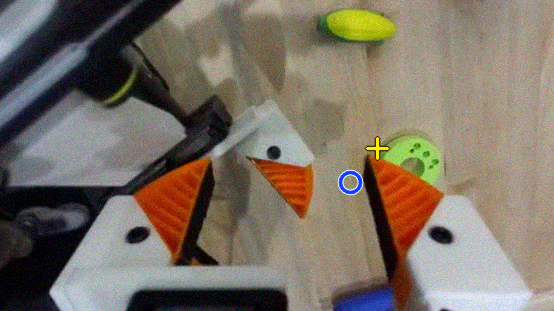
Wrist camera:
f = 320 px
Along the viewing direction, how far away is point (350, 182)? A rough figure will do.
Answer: Estimated at 45 centimeters.
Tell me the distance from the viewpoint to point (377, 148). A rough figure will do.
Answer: The camera is 44 centimeters from point (377, 148).
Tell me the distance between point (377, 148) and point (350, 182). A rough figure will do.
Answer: 6 centimeters or so.
